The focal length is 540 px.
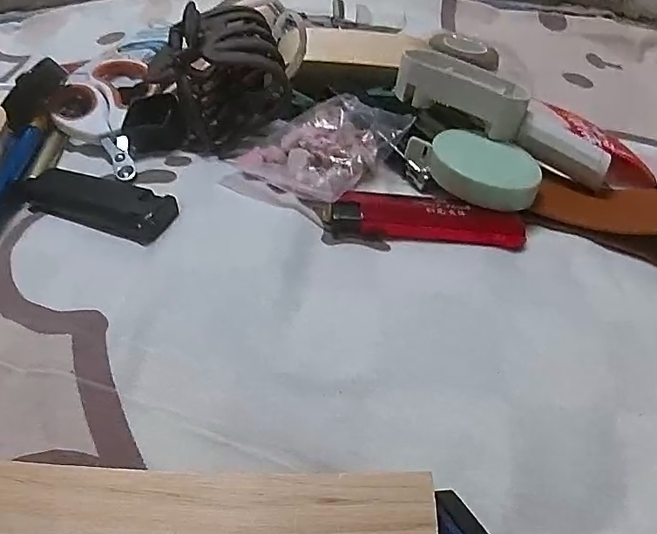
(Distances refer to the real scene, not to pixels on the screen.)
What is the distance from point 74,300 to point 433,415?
123 mm

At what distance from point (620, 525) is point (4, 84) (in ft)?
1.511

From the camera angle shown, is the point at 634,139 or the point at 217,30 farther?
the point at 634,139

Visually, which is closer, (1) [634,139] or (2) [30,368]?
(2) [30,368]

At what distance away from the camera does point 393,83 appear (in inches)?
10.57

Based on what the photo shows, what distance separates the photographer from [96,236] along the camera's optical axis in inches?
7.84

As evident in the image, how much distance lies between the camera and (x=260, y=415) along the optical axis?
5.52 inches

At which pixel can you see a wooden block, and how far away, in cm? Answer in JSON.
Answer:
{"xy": [206, 517], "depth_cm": 9.2}

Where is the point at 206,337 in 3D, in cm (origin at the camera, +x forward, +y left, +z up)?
(16.0, 3.7, -2.1)

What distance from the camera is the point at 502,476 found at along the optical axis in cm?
12.9

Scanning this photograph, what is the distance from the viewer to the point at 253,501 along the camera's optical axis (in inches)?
3.75

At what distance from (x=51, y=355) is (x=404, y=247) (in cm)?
12.9

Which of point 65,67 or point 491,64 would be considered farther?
point 65,67

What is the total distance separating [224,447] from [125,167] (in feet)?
0.516

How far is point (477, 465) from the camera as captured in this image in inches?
5.17

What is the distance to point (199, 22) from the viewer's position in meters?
0.233

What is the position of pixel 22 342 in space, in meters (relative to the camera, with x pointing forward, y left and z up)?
(0.153, 0.099, -0.023)

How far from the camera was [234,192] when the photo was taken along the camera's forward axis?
22.1 centimetres
